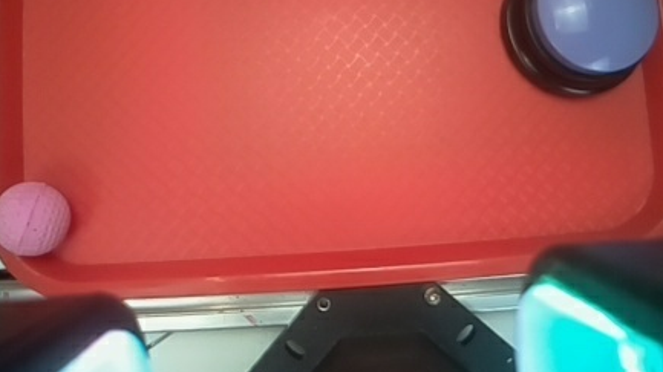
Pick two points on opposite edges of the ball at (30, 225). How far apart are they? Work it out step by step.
Actual span ~ 4.4 cm
Endpoints: (30, 181), (30, 256)
Span in pixels = 256 - 181 = 75 px
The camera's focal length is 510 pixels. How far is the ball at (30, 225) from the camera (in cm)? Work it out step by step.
Distance = focal length * actual span / span in pixels = 510 * 4.4 / 75 = 29.9 cm
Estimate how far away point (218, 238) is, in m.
0.309
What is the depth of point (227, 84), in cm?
31.8
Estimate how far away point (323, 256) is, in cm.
30.4
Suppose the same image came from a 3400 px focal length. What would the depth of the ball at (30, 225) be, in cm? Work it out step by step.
Distance = focal length * actual span / span in pixels = 3400 * 4.4 / 75 = 199.5 cm
